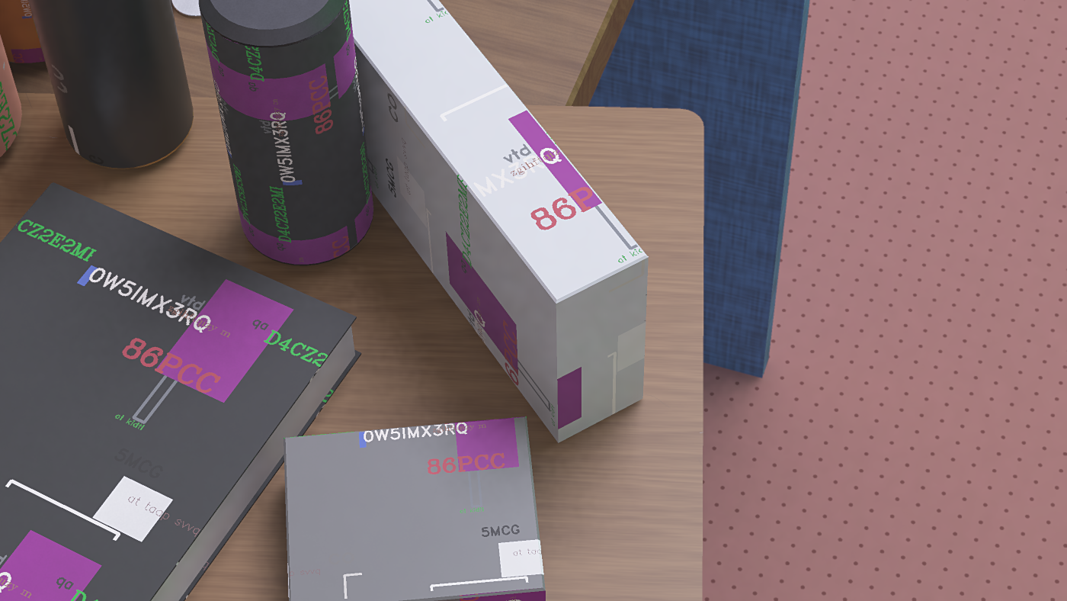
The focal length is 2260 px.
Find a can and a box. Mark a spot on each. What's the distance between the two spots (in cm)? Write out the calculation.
Can: at (292, 124), depth ~ 82.3 cm
Box: at (501, 216), depth ~ 79.5 cm
Gap across the image ~ 8.4 cm
Depth gap = 82.3 - 79.5 = 2.8 cm
Straight-line distance = sqrt(gap across the image**2 + depth gap**2) = sqrt(8.4**2 + 2.8**2) = 8.9 cm
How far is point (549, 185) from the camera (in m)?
0.803
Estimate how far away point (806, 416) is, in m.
1.833
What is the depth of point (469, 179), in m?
0.805
